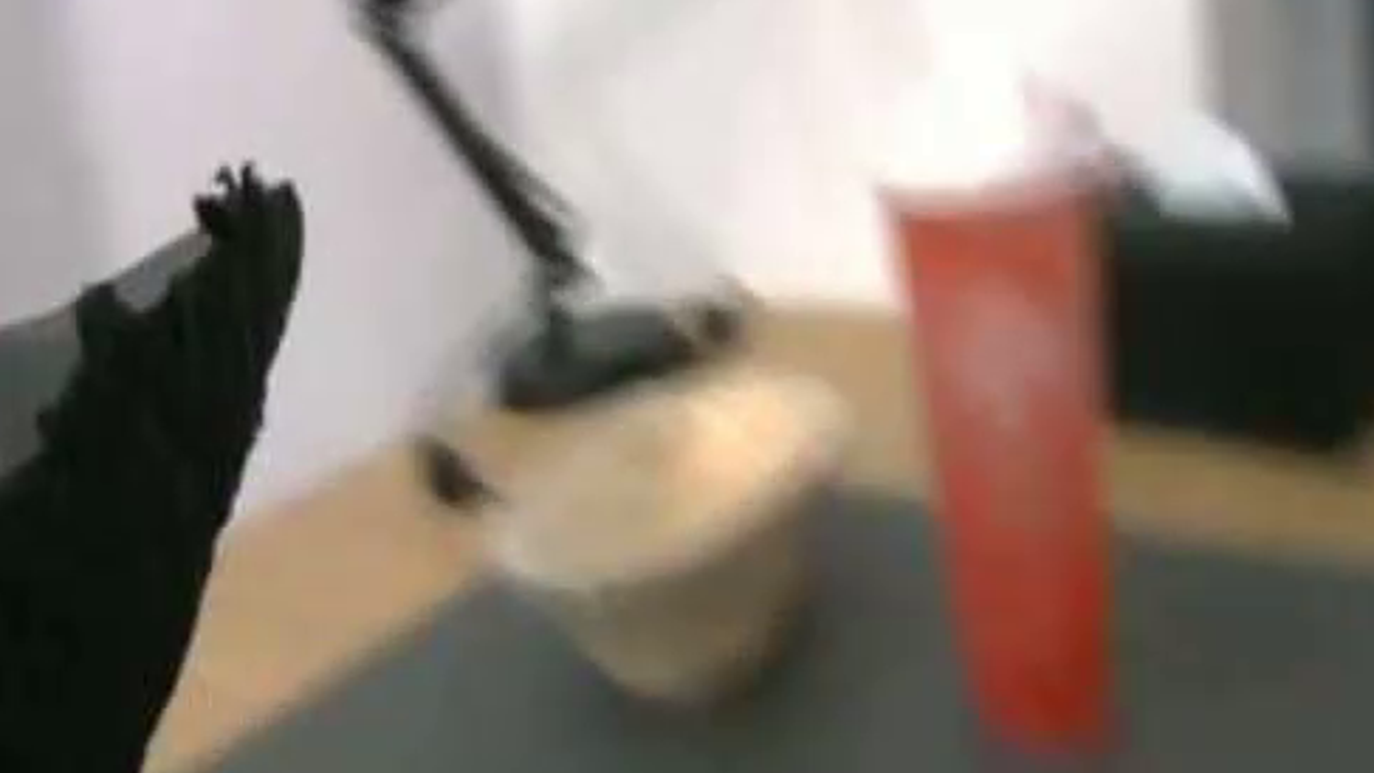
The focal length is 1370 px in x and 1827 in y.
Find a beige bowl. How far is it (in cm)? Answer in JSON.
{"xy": [644, 605], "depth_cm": 57.6}
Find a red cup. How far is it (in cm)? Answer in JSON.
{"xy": [1002, 258], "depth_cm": 49.6}
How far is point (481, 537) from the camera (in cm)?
82.4
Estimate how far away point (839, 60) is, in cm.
111.0
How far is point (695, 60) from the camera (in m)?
1.21
